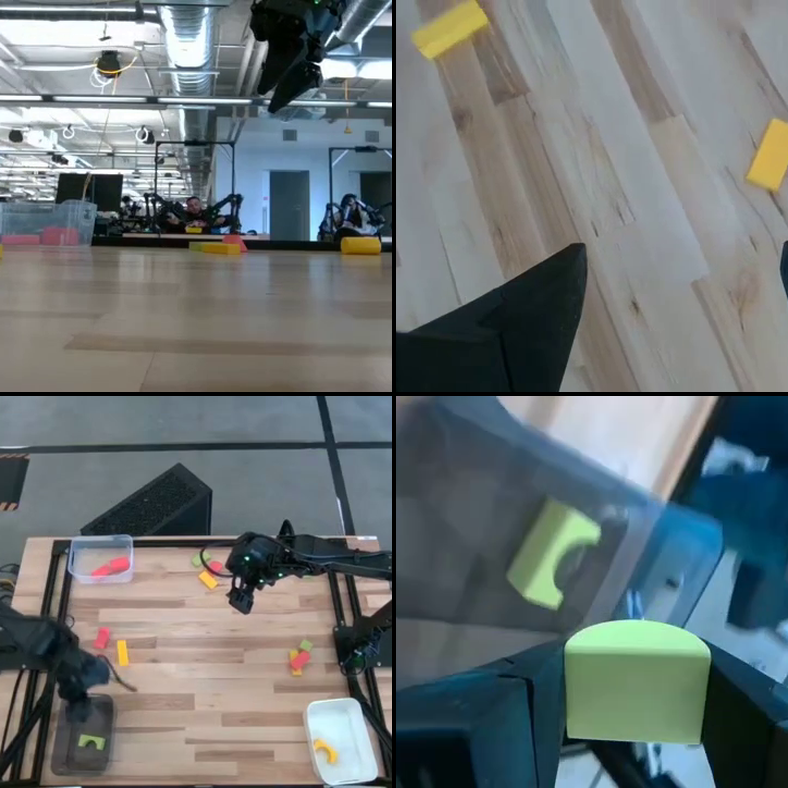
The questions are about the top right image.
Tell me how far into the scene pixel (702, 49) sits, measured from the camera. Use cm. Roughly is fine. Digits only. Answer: 34
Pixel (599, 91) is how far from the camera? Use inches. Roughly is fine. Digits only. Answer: 14
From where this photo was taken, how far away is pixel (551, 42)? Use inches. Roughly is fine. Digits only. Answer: 15
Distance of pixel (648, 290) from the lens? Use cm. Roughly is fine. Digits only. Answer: 31
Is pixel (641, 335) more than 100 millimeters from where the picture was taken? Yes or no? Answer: Yes.
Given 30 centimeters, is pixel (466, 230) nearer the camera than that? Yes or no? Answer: No.
